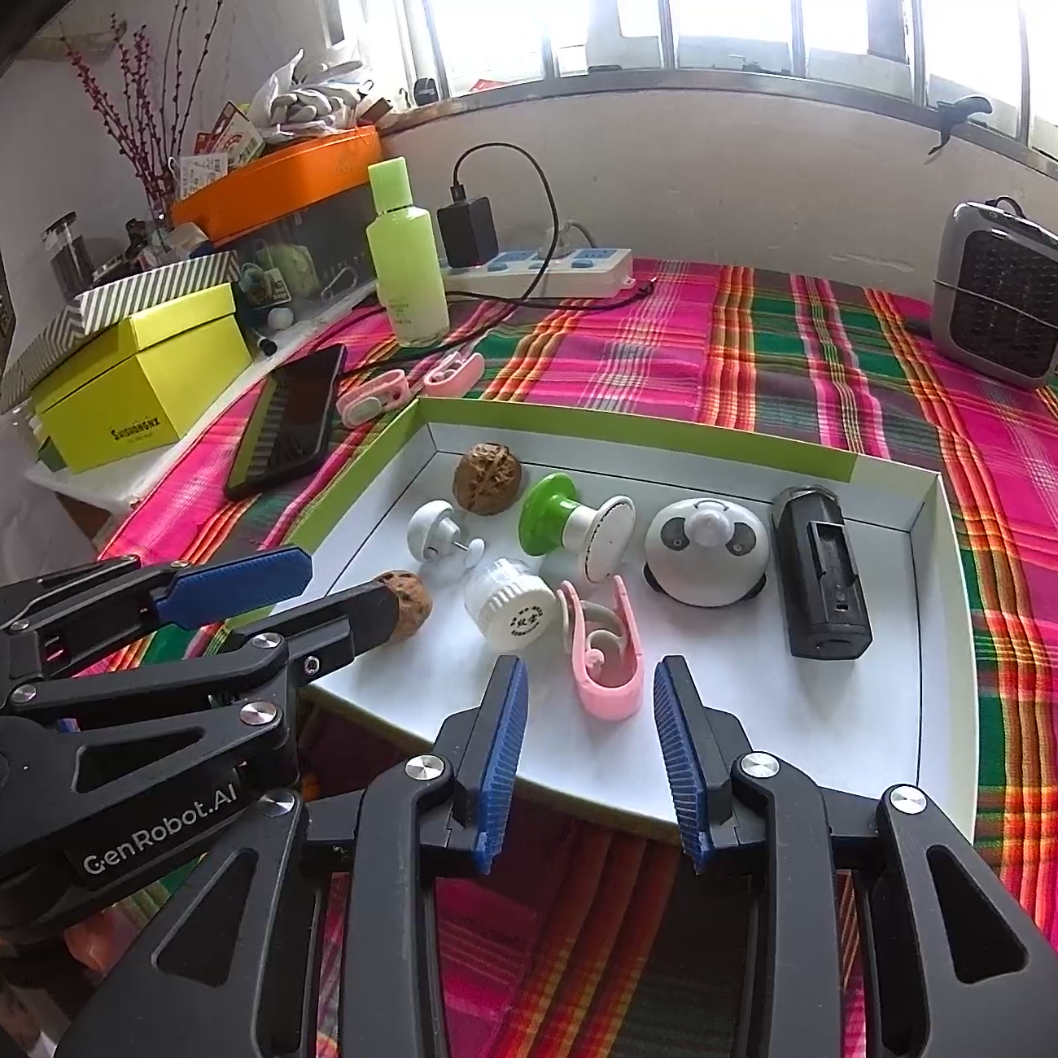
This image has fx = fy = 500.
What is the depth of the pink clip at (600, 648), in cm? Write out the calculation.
True span ≈ 2.1 cm
Edges: (571, 655), (638, 641)
Apparent span = sqrt((638 - 571)^2 + (655 - 641)^2) = 68 px
Distance = focal length * true span / apparent span = 500 * 2.1 / 68 = 15.4 cm
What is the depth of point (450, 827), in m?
0.07
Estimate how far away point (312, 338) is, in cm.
43.4
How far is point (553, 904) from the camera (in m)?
0.12
